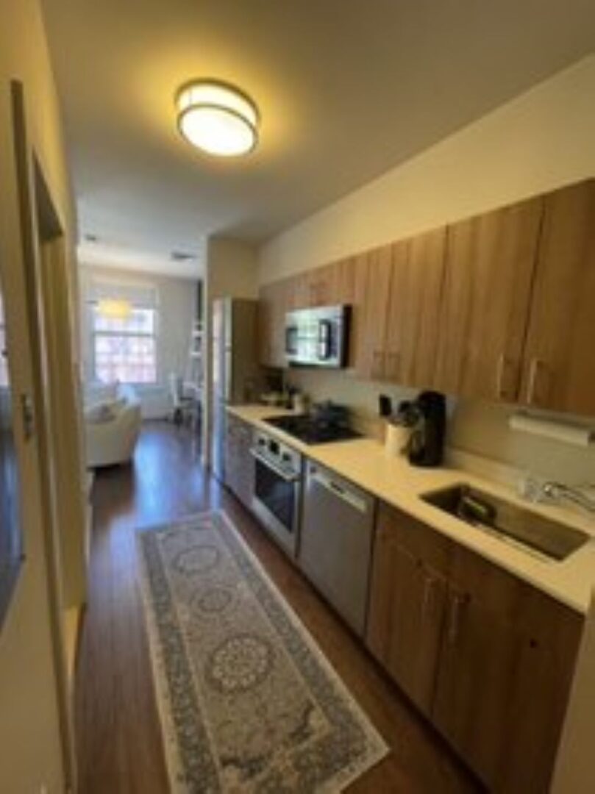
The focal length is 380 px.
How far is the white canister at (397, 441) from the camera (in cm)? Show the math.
Edges: (397, 423), (397, 456)
Physical size ≈ 19.4 cm
Apparent size = 456 - 423 = 33 px
Distance from the camera = focal length × physical size / apparent size = 380 × 19.4 / 33 = 223.4 cm
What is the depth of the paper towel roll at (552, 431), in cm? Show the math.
Edges: (510, 418), (594, 439)
Physical size ≈ 35.1 cm
Apparent size = √((594 - 510)² + (439 - 418)²) = 87 px
Distance from the camera = focal length × physical size / apparent size = 380 × 35.1 / 87 = 153.3 cm
